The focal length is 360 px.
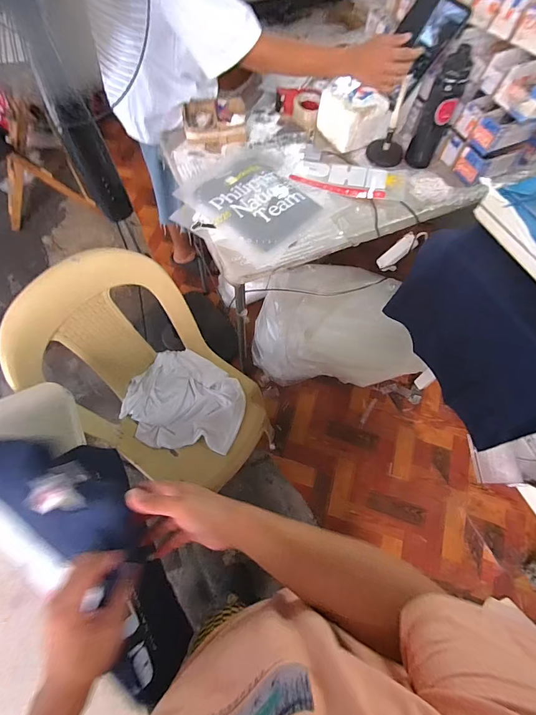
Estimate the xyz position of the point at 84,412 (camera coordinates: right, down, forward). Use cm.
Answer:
(-49.4, 14.9, 96.9)

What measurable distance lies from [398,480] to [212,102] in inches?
58.34

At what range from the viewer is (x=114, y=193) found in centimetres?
92.9

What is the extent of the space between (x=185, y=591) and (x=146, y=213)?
6.203ft

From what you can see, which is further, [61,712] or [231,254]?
[231,254]

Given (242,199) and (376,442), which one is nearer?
(242,199)

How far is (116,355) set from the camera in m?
1.021

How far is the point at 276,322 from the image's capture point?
1342 mm

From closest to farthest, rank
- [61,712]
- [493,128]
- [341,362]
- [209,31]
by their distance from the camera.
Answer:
[61,712], [209,31], [493,128], [341,362]

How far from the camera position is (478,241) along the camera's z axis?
754mm

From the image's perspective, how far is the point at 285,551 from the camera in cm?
40.0

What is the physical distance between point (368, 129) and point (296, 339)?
0.685 meters

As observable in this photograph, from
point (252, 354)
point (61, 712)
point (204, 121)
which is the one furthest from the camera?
point (252, 354)

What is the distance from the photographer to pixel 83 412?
0.967 metres

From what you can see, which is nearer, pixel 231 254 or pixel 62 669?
pixel 62 669

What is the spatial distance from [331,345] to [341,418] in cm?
40.5

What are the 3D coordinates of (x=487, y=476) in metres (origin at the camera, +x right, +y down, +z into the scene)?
(0.723, 0.391, 1.184)

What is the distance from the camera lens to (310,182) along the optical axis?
1055 millimetres

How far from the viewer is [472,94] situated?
1.000 meters

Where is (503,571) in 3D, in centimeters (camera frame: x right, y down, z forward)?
(85.2, 77.3, 130.4)

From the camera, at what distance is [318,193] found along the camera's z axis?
39.50 inches

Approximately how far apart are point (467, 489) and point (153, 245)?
1924 mm

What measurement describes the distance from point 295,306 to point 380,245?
1.150 feet
